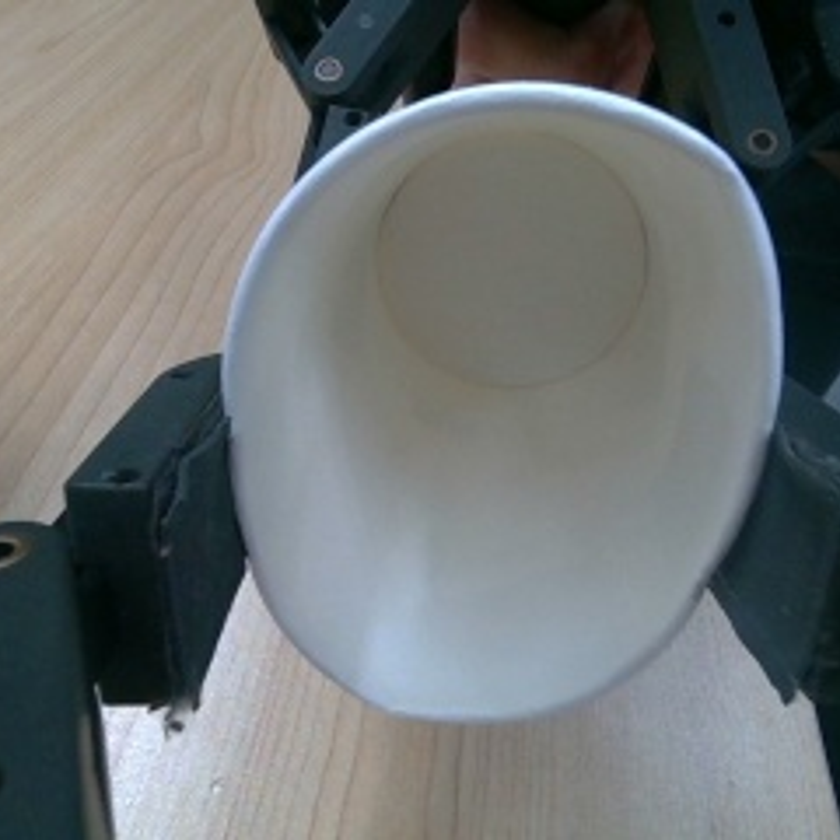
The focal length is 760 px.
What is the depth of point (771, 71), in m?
0.127
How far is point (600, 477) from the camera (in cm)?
11.5
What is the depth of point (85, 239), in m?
0.279
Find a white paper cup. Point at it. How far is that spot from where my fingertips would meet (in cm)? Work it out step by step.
Where the fingertips would meet: at (484, 470), depth ≈ 11.4 cm
White paper cup: at (505, 341), depth ≈ 13.9 cm
Forward = object depth − fingertip depth = 13.9 − 11.4 = 2.5 cm
Right of the fingertips ≈ 0.6 cm
Down from the fingertips ≈ -2.2 cm
Straight-line distance = √(forward² + right² + down²) = √(2.5² + 0.6² + (-2.2)²) = 3.4 cm
